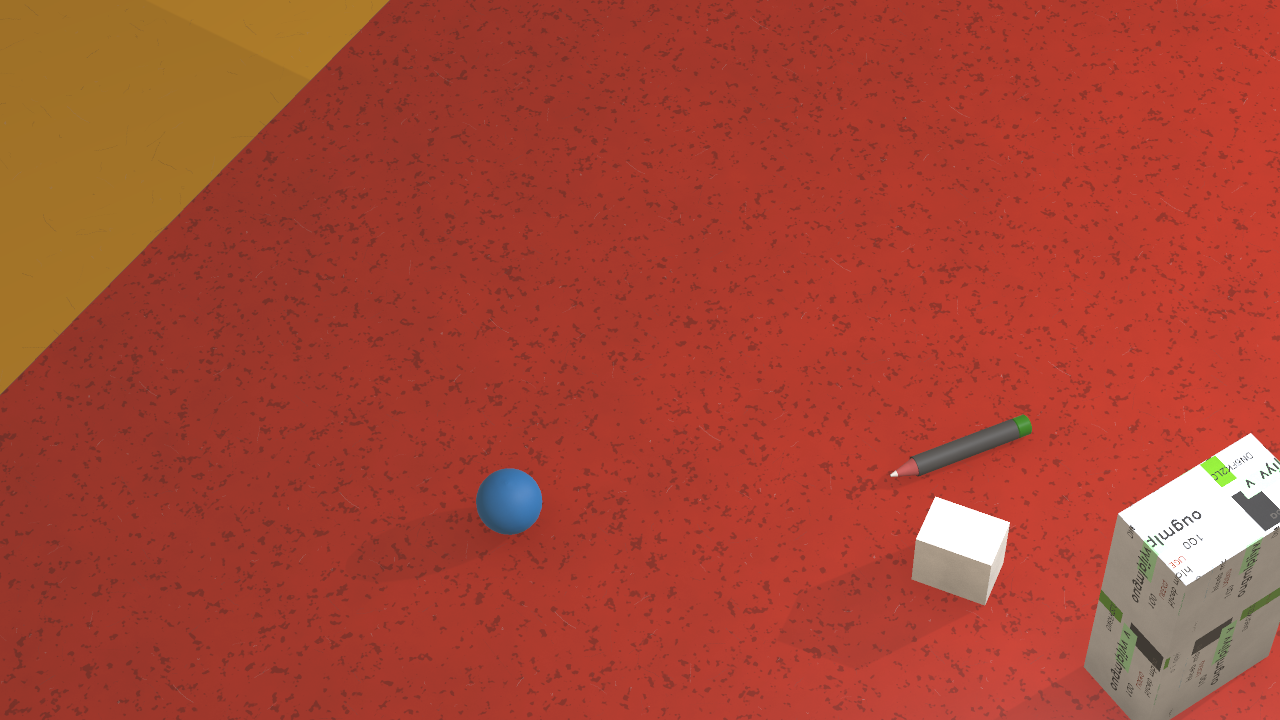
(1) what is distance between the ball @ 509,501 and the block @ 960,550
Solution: ~0.29 m
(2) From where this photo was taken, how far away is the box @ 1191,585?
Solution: ~1.42 m
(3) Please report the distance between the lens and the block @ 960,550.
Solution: ~1.58 m
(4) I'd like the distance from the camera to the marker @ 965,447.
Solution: ~1.67 m
